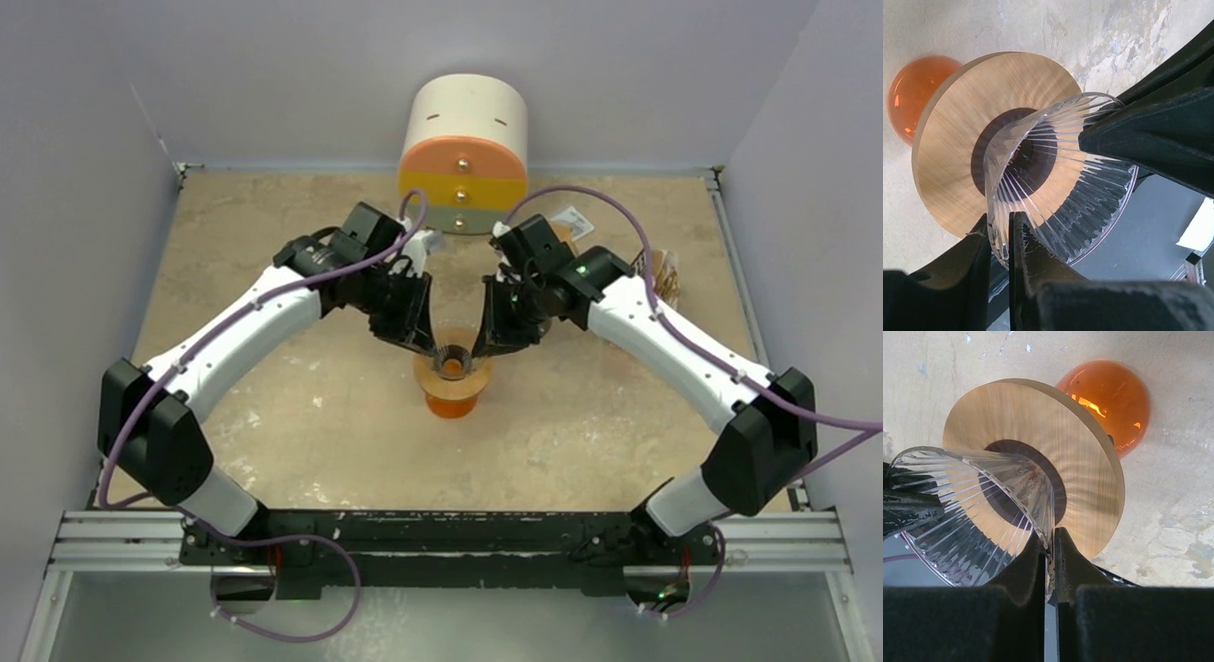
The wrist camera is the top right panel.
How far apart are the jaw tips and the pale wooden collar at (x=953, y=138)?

50 millimetres

